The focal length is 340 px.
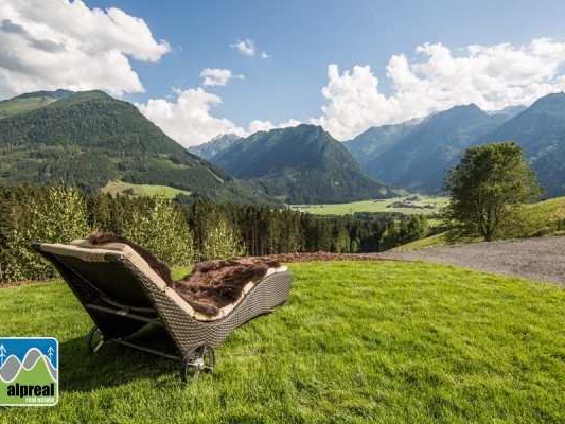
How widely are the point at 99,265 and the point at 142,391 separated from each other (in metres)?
1.57

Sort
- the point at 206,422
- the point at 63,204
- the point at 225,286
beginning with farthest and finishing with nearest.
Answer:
the point at 63,204, the point at 225,286, the point at 206,422

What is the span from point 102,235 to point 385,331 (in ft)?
14.5

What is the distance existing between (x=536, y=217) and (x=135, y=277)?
35.0 m

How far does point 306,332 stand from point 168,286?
251 centimetres

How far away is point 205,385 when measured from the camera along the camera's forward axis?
4096 millimetres

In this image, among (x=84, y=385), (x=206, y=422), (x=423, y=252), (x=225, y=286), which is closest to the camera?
(x=206, y=422)

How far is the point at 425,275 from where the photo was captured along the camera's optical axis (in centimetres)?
949

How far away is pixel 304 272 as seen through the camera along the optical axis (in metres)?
9.89

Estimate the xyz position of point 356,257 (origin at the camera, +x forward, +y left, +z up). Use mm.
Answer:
(15057, -3271, -2003)

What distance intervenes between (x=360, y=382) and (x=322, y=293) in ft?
11.8

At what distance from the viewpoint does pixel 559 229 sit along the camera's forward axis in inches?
1050

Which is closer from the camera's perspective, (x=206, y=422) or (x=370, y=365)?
(x=206, y=422)

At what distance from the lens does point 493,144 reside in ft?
91.6

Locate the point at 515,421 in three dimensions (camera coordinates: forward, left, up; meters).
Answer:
(3.47, -2.37, -2.13)

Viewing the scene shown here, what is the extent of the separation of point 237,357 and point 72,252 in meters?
2.56

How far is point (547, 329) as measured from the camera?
5.61m

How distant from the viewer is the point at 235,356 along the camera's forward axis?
4848 millimetres

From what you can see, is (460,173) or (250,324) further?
(460,173)

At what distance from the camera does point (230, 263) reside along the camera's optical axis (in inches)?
283

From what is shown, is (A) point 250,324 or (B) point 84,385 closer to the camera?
(B) point 84,385

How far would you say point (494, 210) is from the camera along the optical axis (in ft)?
91.4

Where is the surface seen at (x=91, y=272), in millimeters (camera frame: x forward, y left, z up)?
(4300, 2426, -778)
